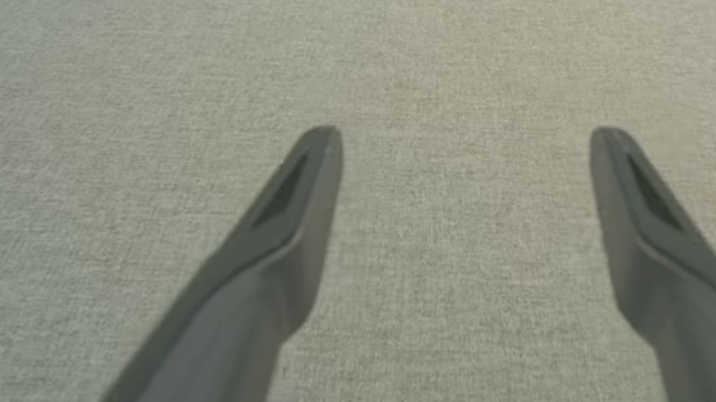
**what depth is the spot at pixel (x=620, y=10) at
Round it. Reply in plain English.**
The spot at pixel (x=620, y=10) lies at roughly 32cm from the camera.

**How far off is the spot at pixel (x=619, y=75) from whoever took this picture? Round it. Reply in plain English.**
In this image, the depth of the spot at pixel (x=619, y=75) is roughly 28cm.

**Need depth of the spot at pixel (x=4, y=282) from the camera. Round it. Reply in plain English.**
In this image, the depth of the spot at pixel (x=4, y=282) is roughly 22cm.

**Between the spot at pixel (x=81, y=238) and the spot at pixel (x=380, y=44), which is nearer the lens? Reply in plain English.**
When the spot at pixel (x=380, y=44) and the spot at pixel (x=81, y=238) are compared by distance to the camera, the closer is the spot at pixel (x=81, y=238).

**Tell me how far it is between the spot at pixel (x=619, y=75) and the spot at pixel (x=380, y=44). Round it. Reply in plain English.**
The straight-line distance between the spot at pixel (x=619, y=75) and the spot at pixel (x=380, y=44) is 12cm.

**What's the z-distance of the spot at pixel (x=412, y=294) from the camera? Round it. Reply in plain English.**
The range from the camera to the spot at pixel (x=412, y=294) is 21cm.

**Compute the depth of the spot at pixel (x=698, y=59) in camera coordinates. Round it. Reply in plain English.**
In camera coordinates, the spot at pixel (x=698, y=59) has a depth of 29cm.

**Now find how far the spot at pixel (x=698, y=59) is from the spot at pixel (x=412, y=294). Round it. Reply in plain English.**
The real-world distance between the spot at pixel (x=412, y=294) and the spot at pixel (x=698, y=59) is approximately 20cm.

